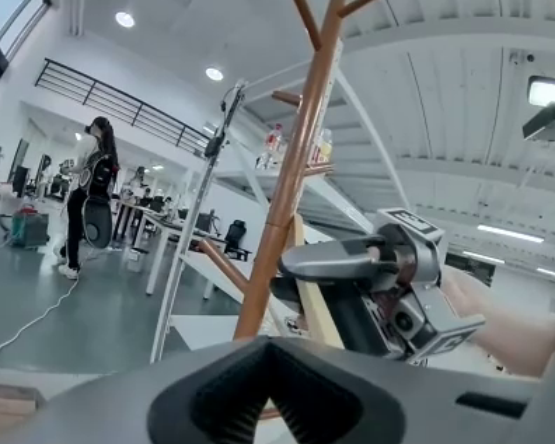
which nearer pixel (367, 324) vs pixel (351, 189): pixel (367, 324)
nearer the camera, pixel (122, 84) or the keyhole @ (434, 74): no keyhole in this image
